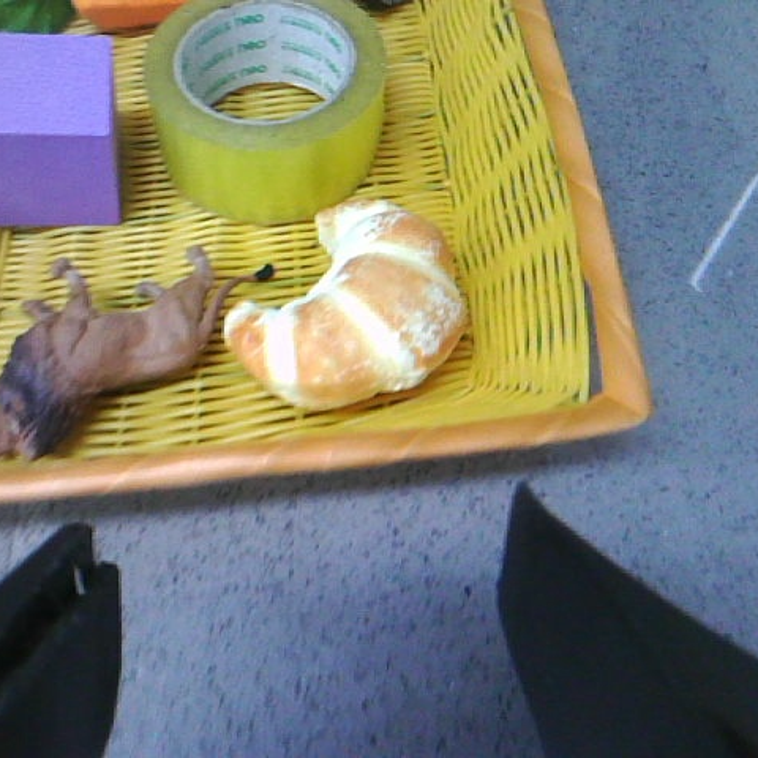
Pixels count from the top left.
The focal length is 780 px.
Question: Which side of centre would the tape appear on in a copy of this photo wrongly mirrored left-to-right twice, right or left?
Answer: Left.

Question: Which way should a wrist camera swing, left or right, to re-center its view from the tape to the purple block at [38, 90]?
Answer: Left.

